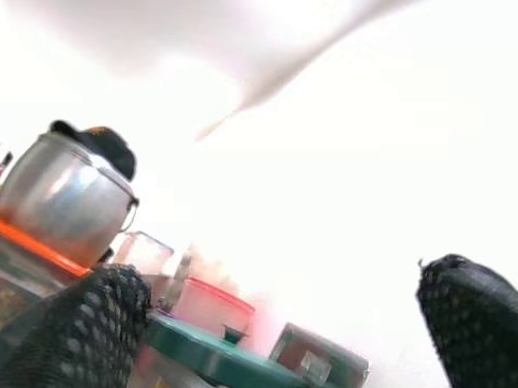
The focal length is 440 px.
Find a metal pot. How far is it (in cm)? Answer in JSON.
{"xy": [64, 196], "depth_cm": 90.3}
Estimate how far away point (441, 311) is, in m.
0.088
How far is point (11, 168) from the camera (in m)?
0.924
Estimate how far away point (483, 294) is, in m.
0.077
